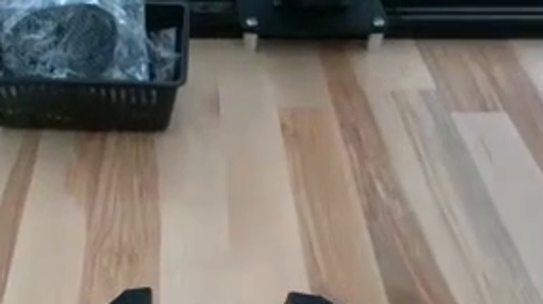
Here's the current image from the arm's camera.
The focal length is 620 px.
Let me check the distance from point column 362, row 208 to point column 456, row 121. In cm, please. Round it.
13 cm.

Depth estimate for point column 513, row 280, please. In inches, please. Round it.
15 in.

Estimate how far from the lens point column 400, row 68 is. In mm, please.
545 mm.

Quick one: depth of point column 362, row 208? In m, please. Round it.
0.42 m.

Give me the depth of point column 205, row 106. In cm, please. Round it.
48 cm.

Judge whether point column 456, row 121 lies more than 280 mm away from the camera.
Yes.

